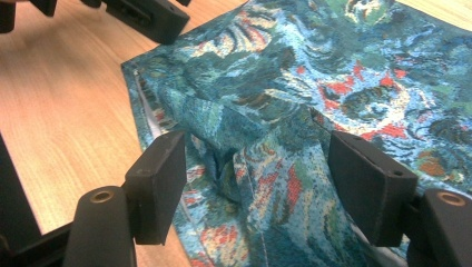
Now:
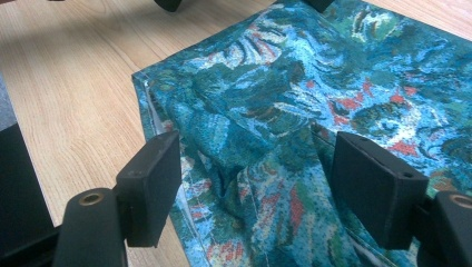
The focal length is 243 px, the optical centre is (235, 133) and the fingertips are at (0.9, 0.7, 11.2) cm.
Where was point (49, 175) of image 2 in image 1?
[29, 168]
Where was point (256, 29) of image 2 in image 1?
[246, 15]
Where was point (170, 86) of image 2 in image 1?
[160, 73]
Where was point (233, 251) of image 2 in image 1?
[227, 235]
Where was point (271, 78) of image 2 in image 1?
[262, 66]
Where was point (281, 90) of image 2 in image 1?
[271, 77]
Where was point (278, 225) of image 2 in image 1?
[275, 204]
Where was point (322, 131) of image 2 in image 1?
[318, 116]
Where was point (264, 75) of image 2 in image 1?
[255, 63]
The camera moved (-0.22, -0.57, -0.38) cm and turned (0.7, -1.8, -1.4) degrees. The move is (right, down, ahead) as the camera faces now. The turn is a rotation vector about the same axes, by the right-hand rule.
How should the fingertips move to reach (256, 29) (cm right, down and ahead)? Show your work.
Match in image 1: (246, 15)
Lens distortion: small
Without the rotation = (246, 15) rotated by (-0.7, 1.8, 1.4) degrees = (256, 19)
Shift in y = 19 − 29 = -10 px
Pixels from centre = 19 − 133 = -114 px
Depth = (focal length × move down − pixels from centre × move ahead) ÷ shift = (243 × (-0.57) − (-114) × (-0.38)) ÷ (-10) = (-138.51 − 43.32) ÷ (-10) = -181.83 ÷ (-10) = 18.2 cm
Right of the camera = (x − centre x) × depth ÷ focal length = (256 − 235) × 18.2 ÷ 243 = 1.6 cm
Down from the camera = (y − centre y) × depth ÷ focal length = (29 − 133) × 18.2 ÷ 243 = -7.8 cm
Offset = (right, down, depth) − fingertips = (1.6, -7.8, 18.2) − (0.9, 0.7, 11.2) = (0.7, -8.5, 7.0) cm
Between the fingers? no
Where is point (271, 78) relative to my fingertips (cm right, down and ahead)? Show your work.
Match in image 1: (262, 66)
Lens distortion: small
Without the rotation = (262, 66) rotated by (-0.7, 1.8, 1.4) degrees = (271, 70)
Shift in y = 70 − 78 = -8 px, too small to triangulate
Depth by eye ≈ 16.0 cm
Right of the camera = (x − centre x) × depth ÷ focal length = (271 − 235) × 16.0 ÷ 243 = 2.4 cm
Down from the camera = (y − centre y) × depth ÷ focal length = (78 − 133) × 16.0 ÷ 243 = -3.6 cm
Offset = (right, down, depth) − fingertips = (2.4, -3.6, 16.0) − (0.9, 0.7, 11.2) = (1.5, -4.3, 4.8) cm
Between the fingers? no
